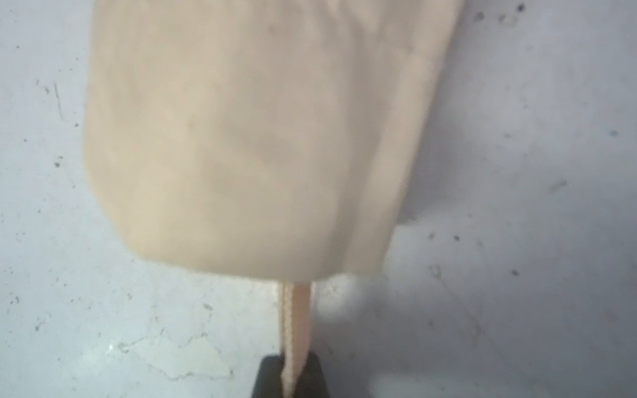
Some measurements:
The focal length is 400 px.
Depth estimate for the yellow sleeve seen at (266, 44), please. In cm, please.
4.9
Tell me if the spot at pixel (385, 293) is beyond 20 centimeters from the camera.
no
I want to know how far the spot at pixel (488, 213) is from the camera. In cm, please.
8.3
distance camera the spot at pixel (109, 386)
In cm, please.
13.0
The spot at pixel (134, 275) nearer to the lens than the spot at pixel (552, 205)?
no
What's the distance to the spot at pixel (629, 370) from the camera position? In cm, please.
7.9
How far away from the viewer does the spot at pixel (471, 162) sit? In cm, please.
8.2
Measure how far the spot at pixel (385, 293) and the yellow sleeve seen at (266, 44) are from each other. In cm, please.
6.1
